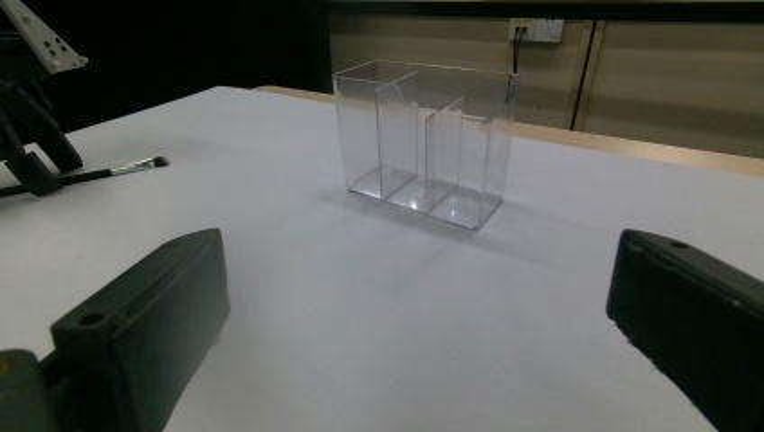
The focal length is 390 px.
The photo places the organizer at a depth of 26.4 cm.
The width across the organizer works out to 13.0 cm.
